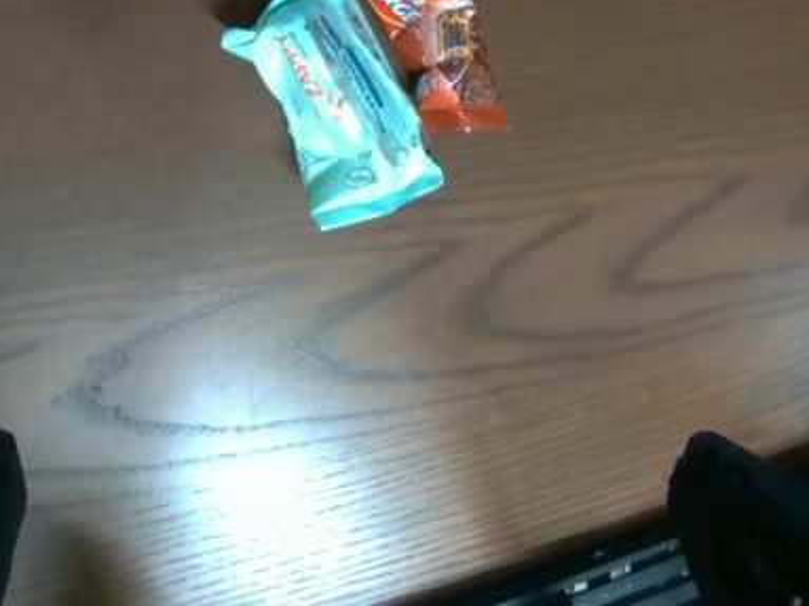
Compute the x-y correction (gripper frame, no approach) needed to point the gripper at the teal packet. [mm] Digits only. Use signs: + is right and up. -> -14, +11
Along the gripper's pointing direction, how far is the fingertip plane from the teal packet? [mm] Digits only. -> 235
